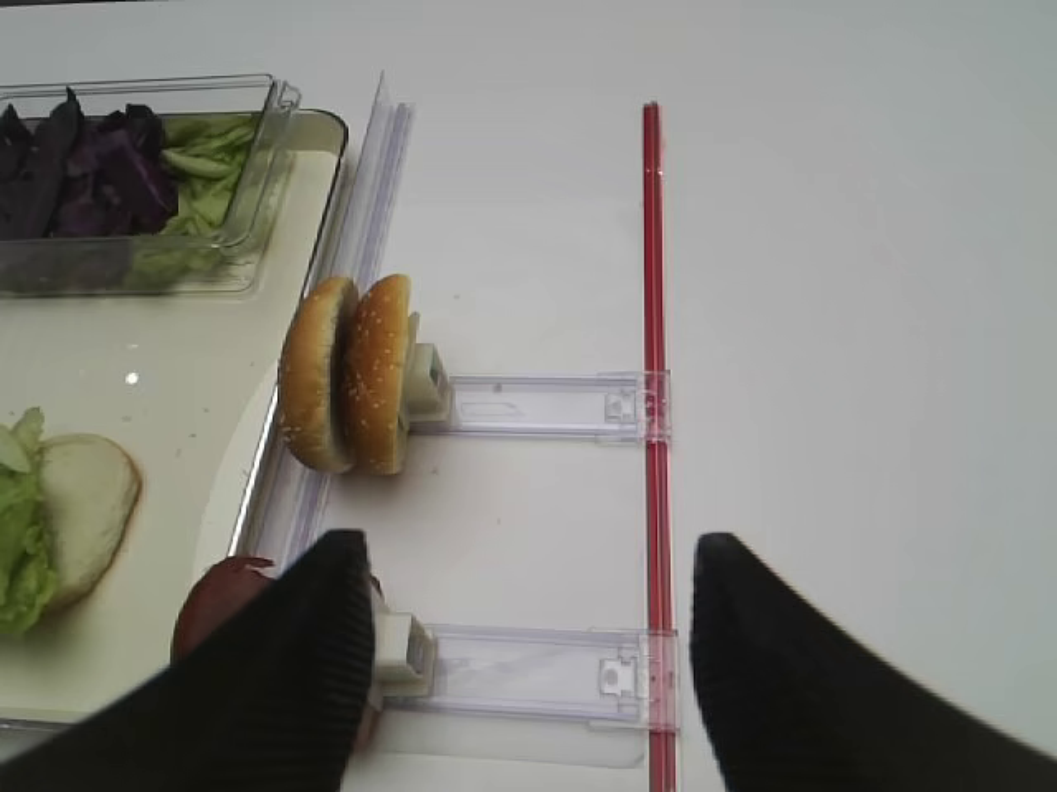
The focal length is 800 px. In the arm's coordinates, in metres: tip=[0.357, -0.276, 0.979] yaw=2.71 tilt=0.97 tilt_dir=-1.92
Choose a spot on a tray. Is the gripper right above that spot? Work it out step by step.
Tray: pixel (159, 375)
Spot straight below the gripper: (597, 788)
Error right in the image ≈ -0.226 m
Error up in the image ≈ 0.199 m
Image right, in the arm's axes = (cos(yaw), sin(yaw)) = (cos(2.71), sin(2.71)) = (-0.908, 0.418)
Image up, in the arm's axes = (-sin(yaw), cos(yaw)) = (-0.418, -0.908)
Move = error right × image right + error up × image up = -0.226 × (-0.908, 0.418) + 0.199 × (-0.418, -0.908) = (0.122, -0.275) m
Goal = tip + move = (0.357, -0.276) + (0.122, -0.275) = (0.479, -0.551) m
Length of the move = √(0.122² + (-0.275)²) = 0.301 m
Lined up (within 0.02 m)? 0.301 ≥ 0.02, so no
